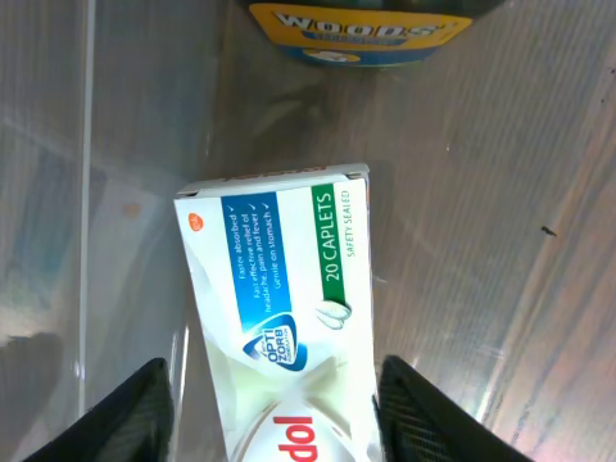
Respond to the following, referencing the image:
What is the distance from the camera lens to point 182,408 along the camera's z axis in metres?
0.167

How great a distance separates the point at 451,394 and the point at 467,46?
11.9 centimetres

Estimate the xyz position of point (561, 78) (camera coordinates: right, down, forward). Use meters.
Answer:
(0.073, -0.044, 0.125)

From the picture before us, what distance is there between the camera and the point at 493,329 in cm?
14.9

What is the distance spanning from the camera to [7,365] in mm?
165

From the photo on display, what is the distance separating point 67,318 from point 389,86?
5.77 inches

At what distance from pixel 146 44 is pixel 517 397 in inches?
6.97

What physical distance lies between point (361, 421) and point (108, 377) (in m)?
0.107

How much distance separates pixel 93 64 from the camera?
0.427 feet

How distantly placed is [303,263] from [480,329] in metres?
0.078

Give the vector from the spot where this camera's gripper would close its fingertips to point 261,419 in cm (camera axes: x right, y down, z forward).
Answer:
(-0.6, 2.2, 2.9)

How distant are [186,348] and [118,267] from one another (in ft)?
0.133

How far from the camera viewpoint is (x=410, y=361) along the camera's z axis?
6.08 inches

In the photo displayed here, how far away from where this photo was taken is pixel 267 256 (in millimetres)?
109

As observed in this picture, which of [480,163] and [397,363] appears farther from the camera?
[480,163]

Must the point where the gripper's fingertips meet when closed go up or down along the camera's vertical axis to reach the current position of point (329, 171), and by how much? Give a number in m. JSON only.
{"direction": "up", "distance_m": 0.050}

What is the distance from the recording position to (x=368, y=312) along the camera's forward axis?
11.2 cm

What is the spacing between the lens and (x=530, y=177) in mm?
134

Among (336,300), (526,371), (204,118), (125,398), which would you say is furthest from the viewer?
(526,371)

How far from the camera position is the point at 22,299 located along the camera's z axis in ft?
0.515

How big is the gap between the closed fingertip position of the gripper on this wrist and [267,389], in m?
0.029

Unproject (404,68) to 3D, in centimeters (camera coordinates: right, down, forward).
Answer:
(2.9, -4.8, 12.6)

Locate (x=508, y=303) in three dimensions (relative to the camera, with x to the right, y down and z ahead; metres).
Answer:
(0.068, 0.025, 0.146)

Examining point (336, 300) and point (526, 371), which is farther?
point (526, 371)

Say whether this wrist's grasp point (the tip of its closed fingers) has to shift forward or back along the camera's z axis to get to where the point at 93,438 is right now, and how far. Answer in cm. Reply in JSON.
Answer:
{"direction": "back", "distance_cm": 3.6}

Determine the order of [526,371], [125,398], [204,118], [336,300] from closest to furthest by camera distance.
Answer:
[125,398]
[336,300]
[204,118]
[526,371]

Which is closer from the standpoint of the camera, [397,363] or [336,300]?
[397,363]
